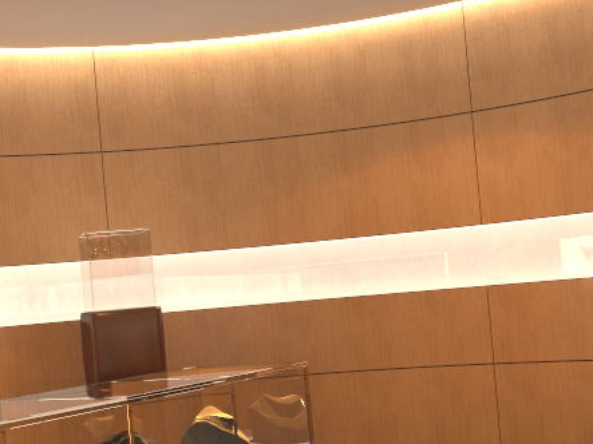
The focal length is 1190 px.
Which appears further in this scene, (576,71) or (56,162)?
(56,162)

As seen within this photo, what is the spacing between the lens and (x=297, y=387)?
4871mm

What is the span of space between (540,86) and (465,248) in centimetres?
115

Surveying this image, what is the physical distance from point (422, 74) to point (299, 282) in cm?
165

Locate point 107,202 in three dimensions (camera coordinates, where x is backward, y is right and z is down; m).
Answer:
(-8.20, -1.31, -0.13)

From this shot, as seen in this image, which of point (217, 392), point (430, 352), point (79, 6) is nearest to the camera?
point (217, 392)

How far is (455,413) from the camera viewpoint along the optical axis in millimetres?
7952

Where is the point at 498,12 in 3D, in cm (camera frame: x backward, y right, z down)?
(-785, 130, -135)

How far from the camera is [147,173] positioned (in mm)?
8280

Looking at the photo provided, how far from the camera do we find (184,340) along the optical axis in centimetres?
824

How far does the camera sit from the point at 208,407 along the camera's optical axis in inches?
168

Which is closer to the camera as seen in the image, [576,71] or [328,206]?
[576,71]

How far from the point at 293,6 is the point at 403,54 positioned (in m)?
0.97

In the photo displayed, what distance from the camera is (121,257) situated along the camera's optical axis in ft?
24.2

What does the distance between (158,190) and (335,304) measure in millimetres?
1465

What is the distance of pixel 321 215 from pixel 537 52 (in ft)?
5.88

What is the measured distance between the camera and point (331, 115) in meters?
8.28

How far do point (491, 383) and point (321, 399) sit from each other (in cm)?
118

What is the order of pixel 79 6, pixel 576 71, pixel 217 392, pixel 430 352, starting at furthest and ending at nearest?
1. pixel 430 352
2. pixel 576 71
3. pixel 79 6
4. pixel 217 392

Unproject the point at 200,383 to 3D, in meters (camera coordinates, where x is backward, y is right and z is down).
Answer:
(-4.23, -0.35, 0.58)

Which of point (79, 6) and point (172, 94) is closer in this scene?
point (79, 6)

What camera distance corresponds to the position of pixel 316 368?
8.23 meters

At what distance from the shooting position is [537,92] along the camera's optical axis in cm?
769
